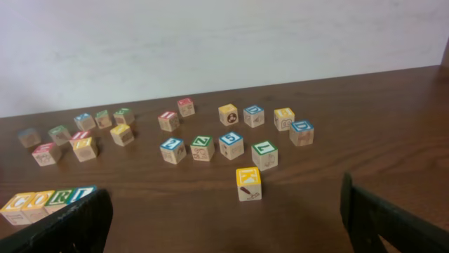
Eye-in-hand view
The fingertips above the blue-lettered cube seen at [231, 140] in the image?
no

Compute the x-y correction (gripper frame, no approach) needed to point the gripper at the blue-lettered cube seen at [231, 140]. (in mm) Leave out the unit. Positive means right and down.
(14, 103)

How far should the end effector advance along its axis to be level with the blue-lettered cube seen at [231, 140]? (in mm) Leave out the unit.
253

